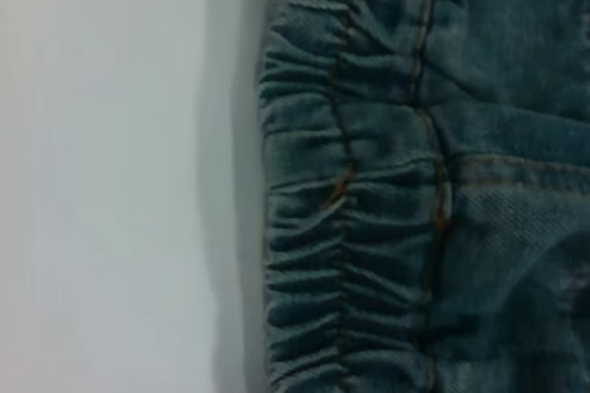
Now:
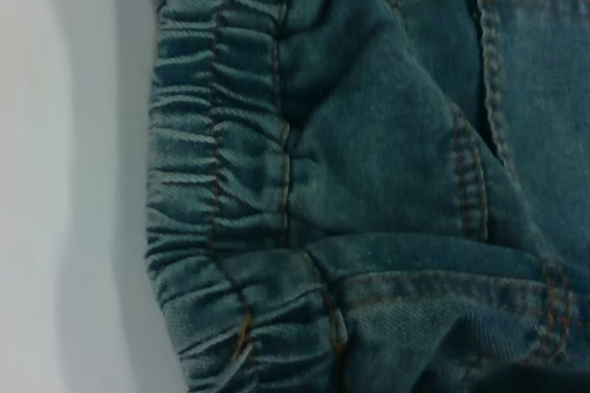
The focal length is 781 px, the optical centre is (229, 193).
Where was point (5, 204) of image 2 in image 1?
[132, 10]
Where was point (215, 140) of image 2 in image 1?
out of view
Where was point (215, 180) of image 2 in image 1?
[346, 10]
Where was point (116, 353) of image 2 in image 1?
[234, 182]
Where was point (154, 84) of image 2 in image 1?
out of view
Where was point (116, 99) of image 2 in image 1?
out of view
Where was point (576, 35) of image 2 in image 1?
out of view
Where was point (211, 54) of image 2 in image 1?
out of view
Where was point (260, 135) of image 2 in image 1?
out of view
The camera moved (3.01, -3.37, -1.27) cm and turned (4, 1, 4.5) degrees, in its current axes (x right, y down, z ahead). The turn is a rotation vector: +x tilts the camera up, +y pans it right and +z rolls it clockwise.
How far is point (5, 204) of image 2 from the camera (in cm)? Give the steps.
In image 1: (132, 10)
Lens distortion: small
Corrected for the turn = (132, 10) rotated by (-4, -1, -4.5) degrees = (108, 75)
Disparity in y = 75 − 204 = -129 px
Pixels from centre = 75 − 193 = -118 px
Depth = (focal length × move down − pixels from centre × move ahead) / disparity = (781 × (-3.37) − (-118) × (-1.27)) / (-129) = (-2631.97 − 149.86) / (-129) = -2781.83 / (-129) = 21.6 cm
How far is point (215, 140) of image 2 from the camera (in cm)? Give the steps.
In image 1: out of view, so can't triangulate
Estimated depth ≈ 23.2 cm
